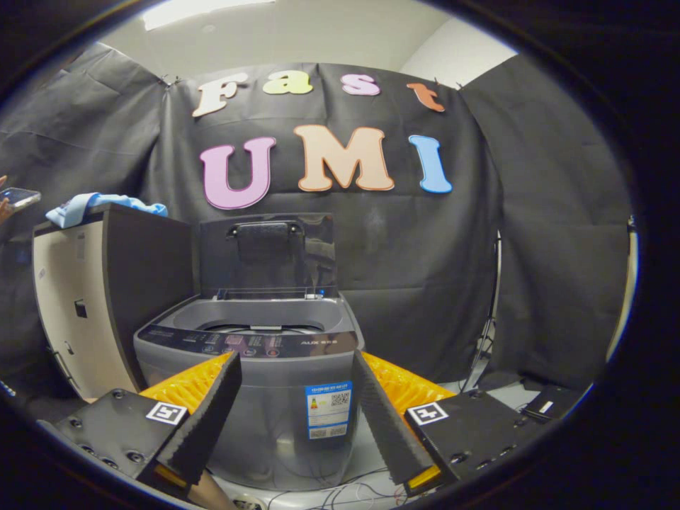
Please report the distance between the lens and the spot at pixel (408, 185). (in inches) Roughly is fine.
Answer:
31 inches.
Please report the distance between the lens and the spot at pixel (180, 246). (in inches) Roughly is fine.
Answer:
18 inches.
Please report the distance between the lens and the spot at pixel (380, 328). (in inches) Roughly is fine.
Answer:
30 inches.
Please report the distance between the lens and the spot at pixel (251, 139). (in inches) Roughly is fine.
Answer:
28 inches.
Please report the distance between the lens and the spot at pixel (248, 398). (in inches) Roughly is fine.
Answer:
10 inches.
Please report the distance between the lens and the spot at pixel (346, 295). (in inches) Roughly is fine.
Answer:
30 inches.
